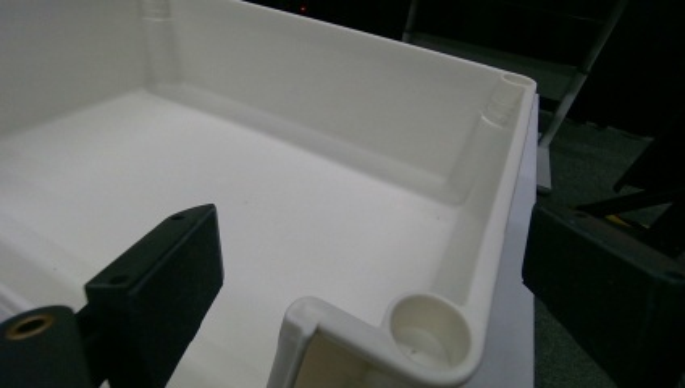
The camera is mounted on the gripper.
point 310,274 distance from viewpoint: 17.4 centimetres
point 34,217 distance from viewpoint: 18.1 centimetres
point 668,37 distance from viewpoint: 166.2 centimetres
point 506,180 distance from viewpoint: 11.1 centimetres
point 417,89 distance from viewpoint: 22.3 centimetres
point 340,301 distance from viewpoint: 16.3 centimetres
